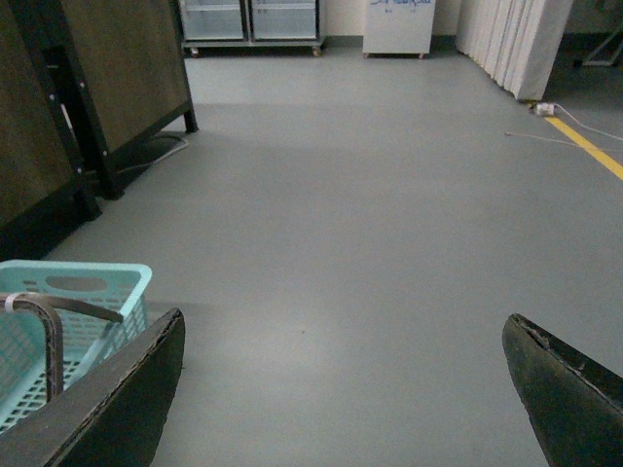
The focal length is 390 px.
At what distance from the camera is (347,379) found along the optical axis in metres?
0.701

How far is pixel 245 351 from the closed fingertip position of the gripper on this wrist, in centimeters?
69.9

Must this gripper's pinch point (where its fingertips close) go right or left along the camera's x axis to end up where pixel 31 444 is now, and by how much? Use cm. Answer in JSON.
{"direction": "left", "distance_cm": 5.0}

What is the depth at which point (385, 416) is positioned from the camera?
640mm

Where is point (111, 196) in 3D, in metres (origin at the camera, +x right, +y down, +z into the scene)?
(-0.649, -0.137, 1.250)

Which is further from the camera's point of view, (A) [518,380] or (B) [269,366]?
(B) [269,366]

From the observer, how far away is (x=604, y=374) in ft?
0.247

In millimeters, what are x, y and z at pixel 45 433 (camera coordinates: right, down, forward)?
(-42, 31, 60)

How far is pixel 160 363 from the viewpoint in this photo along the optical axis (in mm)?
84

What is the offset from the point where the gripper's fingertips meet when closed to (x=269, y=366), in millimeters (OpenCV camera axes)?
(-88, 219, 628)

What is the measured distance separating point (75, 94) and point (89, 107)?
4.5 cm

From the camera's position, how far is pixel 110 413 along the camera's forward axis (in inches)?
2.68

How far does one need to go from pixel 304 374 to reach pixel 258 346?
4.40 inches

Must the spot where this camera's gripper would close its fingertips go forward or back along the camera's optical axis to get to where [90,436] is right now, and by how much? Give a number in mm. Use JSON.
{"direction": "back", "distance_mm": 37}

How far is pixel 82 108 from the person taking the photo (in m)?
1.076

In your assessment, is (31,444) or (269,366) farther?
(269,366)

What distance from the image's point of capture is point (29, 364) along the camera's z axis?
26.88 inches

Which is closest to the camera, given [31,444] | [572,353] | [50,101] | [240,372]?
[31,444]

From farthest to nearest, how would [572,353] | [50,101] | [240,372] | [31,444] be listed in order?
[50,101], [240,372], [572,353], [31,444]

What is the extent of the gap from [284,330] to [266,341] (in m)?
0.046

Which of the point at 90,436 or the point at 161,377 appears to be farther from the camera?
the point at 161,377

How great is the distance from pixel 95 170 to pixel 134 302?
30.94 inches

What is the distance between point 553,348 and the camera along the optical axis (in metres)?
0.083

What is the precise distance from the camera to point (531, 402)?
0.288ft

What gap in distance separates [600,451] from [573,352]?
1.9cm

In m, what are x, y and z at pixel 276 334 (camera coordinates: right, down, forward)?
(-0.071, 0.196, 0.792)
